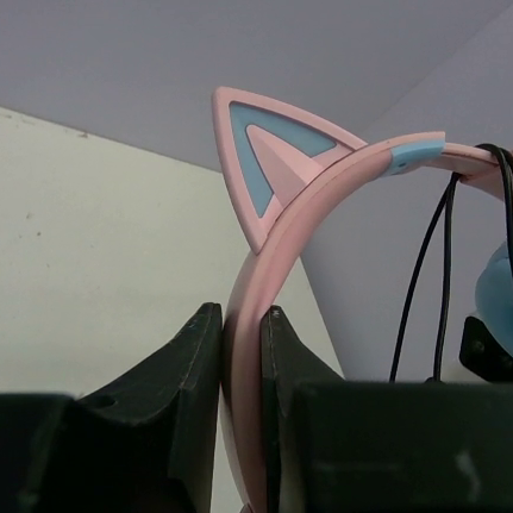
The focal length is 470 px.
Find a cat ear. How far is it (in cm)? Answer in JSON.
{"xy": [275, 146], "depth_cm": 14.4}
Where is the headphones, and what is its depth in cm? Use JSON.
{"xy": [292, 164], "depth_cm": 14.4}
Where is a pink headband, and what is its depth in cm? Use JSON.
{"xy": [307, 185], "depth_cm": 14.4}
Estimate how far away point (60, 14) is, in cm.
56.5
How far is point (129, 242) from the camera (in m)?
0.685
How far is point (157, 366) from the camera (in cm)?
9.4
